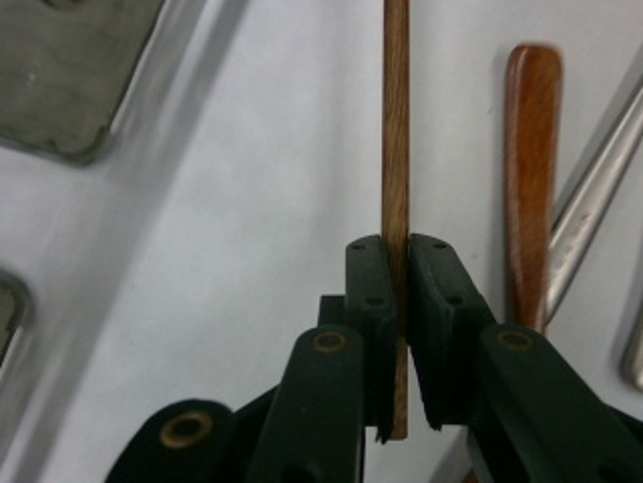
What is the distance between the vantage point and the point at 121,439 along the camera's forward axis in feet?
0.445

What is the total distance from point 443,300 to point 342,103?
8.1 centimetres

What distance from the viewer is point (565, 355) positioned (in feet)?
0.414

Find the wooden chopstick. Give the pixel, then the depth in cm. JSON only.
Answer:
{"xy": [396, 121], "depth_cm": 9.1}

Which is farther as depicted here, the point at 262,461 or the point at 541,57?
the point at 541,57

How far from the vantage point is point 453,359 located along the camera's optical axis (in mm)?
70

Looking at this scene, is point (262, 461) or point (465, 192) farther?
point (465, 192)

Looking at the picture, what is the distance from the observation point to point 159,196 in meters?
0.137

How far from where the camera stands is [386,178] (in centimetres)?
9.3

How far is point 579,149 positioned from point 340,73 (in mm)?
77

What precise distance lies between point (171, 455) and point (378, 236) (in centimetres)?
6.0

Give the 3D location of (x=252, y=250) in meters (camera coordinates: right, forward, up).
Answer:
(-0.021, 0.134, -0.003)

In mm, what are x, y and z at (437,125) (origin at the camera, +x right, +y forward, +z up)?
(35, 131, 35)

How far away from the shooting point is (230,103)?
0.136 m

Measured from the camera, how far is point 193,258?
0.135 meters

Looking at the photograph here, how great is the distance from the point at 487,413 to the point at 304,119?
0.325 feet

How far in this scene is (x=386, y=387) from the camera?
0.239 feet

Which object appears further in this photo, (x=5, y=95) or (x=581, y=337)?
(x=581, y=337)
